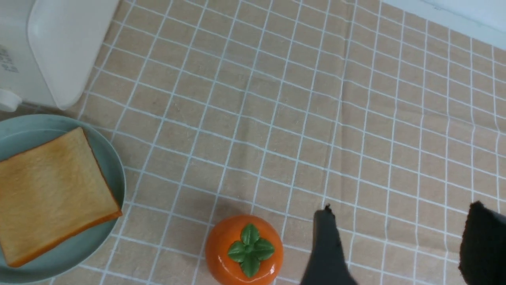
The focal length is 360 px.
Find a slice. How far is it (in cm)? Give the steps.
Position in the image: (57, 199)
Edges: (23, 152), (65, 240)
Size in pixels = sqrt((65 - 23)^2 + (240 - 152)^2) = 98 px
Actual size: about 10.8 cm
Distance = focal length * actual size / size in pixels = 360 * 10.8 / 98 = 39.7 cm
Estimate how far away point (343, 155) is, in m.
0.533
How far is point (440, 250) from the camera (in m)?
0.518
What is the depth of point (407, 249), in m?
0.505
